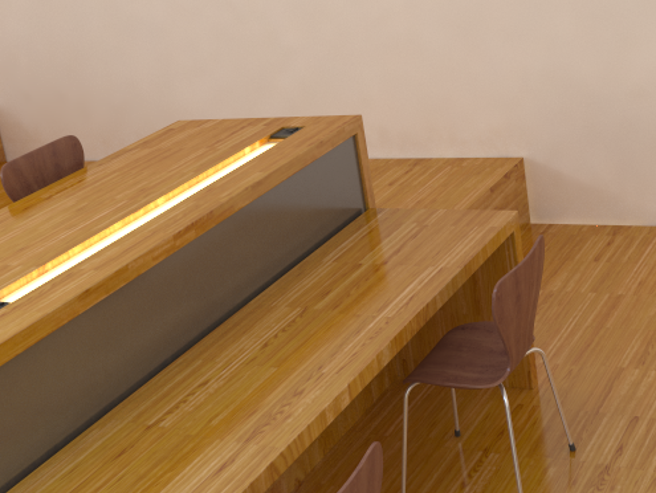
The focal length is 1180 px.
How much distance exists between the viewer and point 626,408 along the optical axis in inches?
145

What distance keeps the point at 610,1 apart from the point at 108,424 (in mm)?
2993

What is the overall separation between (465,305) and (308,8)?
2129 mm

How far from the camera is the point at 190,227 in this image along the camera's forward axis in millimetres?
3087

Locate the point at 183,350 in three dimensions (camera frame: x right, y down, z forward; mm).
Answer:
(-382, 274, 3102)

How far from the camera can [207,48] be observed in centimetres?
582

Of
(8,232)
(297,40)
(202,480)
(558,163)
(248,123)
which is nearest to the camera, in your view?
(202,480)

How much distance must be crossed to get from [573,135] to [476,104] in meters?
0.45

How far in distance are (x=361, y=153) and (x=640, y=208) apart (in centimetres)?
170

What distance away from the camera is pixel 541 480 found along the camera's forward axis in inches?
133

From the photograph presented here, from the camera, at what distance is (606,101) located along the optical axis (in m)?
4.97

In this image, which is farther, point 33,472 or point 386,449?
point 386,449

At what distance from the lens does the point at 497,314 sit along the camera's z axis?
2.99m

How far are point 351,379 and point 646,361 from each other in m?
1.53

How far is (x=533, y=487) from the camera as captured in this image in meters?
3.35

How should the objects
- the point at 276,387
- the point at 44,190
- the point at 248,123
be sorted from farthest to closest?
1. the point at 248,123
2. the point at 44,190
3. the point at 276,387

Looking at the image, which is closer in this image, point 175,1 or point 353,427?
point 353,427

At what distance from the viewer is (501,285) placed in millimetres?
2981

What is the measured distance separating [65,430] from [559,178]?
3.06 m

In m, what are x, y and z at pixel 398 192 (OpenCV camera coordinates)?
(0.30, -0.23, 5.04)

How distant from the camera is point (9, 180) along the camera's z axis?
367 centimetres

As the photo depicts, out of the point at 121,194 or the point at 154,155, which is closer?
the point at 121,194

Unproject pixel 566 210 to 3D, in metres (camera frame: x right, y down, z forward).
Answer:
(1.05, -0.16, 5.25)
